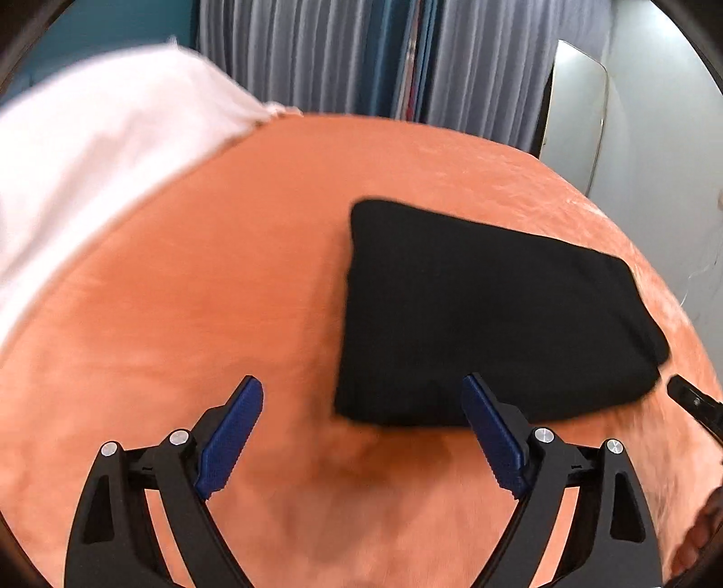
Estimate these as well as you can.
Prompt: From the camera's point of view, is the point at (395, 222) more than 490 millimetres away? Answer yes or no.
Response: no

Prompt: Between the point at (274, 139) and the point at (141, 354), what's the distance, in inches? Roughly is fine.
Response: Around 27 inches, point to point.

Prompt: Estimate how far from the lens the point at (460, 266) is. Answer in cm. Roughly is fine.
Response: Close to 22 centimetres.

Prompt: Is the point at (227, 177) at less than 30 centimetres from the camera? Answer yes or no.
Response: no

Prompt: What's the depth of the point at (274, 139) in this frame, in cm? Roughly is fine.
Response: It's 65 centimetres away.

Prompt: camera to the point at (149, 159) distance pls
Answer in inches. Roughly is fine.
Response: 15 inches from the camera.

